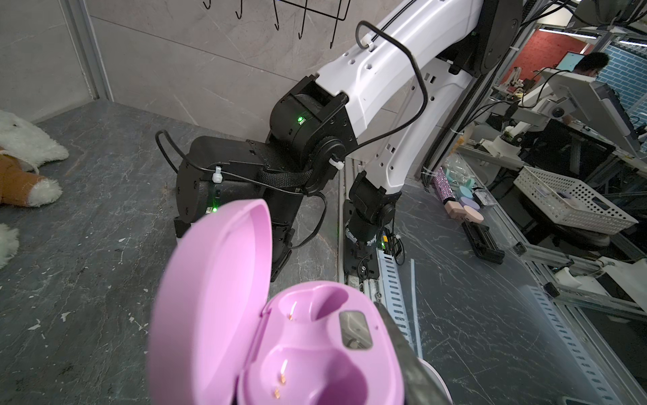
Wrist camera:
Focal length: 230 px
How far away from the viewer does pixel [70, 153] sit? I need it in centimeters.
47 cm
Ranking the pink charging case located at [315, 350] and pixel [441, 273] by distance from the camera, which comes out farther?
Pixel [441, 273]
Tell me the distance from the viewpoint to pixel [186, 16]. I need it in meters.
0.56 m
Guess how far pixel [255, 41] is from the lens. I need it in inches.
23 in
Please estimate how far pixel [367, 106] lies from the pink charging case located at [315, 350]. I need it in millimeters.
209 mm
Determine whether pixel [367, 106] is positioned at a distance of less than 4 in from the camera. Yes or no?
No
